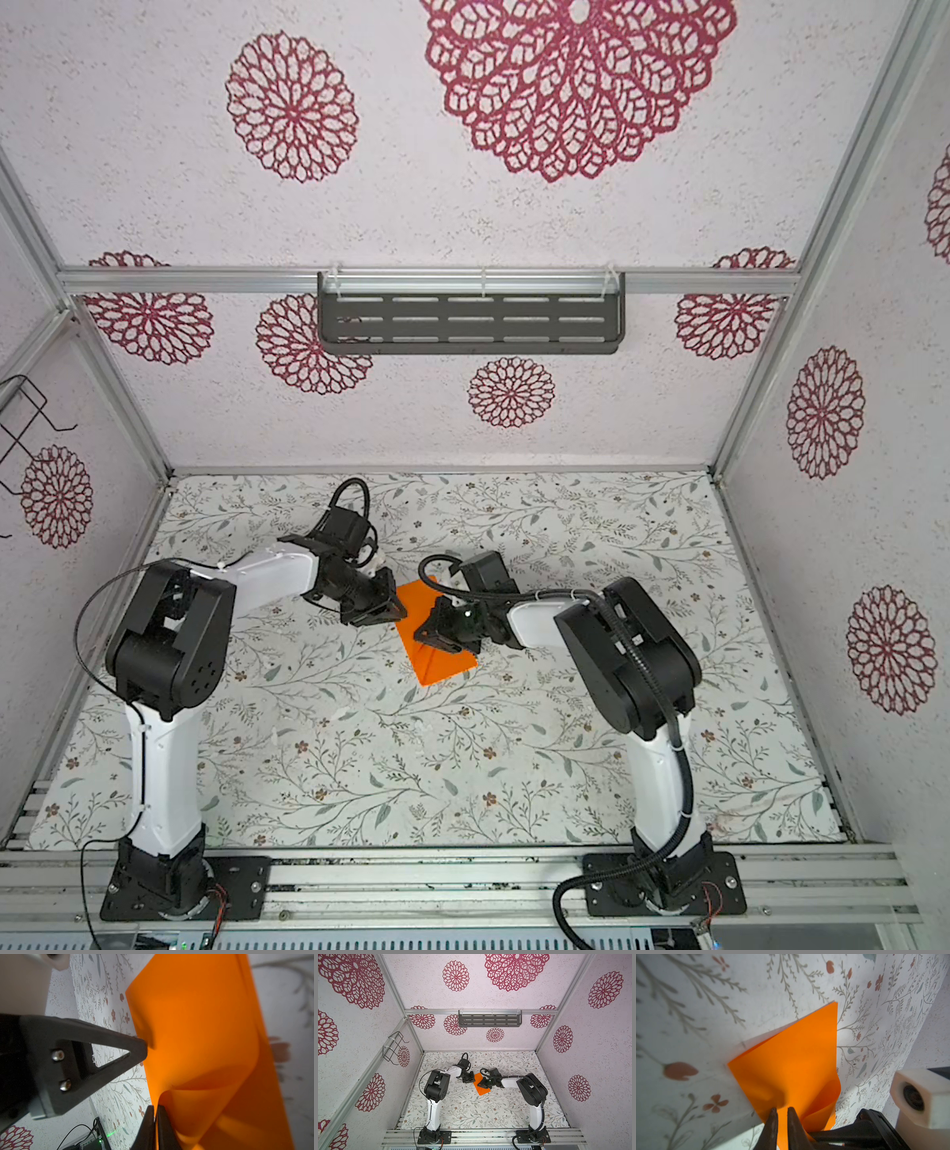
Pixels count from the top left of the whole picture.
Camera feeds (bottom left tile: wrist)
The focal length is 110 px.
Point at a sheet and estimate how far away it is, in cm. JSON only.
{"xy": [195, 1022], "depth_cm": 6.8}
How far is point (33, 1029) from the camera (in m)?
0.066
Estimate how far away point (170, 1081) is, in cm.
9.4
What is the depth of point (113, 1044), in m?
0.089
